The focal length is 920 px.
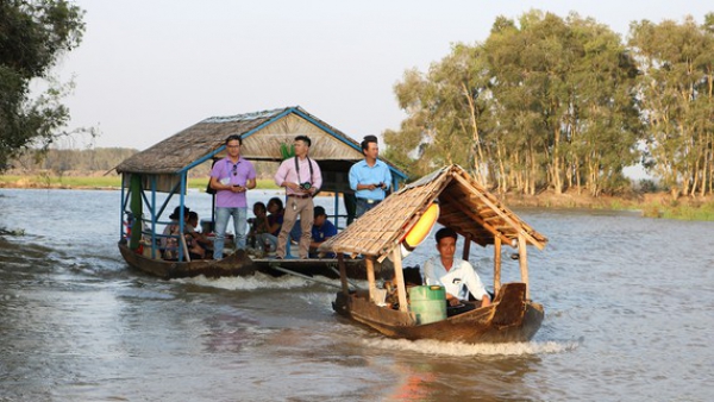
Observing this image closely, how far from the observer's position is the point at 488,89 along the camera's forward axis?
57.3 m

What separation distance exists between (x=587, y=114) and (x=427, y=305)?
4702 centimetres

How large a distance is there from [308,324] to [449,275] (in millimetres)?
2312

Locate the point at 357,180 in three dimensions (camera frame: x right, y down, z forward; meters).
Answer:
(0.01, -0.31, 13.70)

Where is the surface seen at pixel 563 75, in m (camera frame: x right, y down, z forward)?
(12.22, -7.43, 54.53)

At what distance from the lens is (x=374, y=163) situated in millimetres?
13750

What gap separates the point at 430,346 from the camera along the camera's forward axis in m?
9.62

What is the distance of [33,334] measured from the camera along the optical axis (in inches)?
400

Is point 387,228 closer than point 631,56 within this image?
Yes

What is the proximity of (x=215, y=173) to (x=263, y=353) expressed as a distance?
492 centimetres

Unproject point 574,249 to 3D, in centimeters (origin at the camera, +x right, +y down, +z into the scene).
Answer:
(621, 138, 2638)

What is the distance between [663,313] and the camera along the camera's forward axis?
45.7ft

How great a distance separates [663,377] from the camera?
922 centimetres

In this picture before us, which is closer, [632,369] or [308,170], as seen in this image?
[632,369]

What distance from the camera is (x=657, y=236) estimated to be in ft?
104

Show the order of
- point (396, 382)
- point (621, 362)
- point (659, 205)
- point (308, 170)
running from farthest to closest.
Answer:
point (659, 205) > point (308, 170) > point (621, 362) > point (396, 382)

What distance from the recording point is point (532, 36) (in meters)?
54.3

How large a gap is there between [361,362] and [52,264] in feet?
36.7

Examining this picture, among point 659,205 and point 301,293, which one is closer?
point 301,293

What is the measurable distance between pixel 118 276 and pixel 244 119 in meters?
3.68

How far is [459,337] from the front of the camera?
30.9ft

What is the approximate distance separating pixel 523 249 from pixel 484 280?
8316 mm

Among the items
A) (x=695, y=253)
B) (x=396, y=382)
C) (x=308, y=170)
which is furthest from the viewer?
(x=695, y=253)
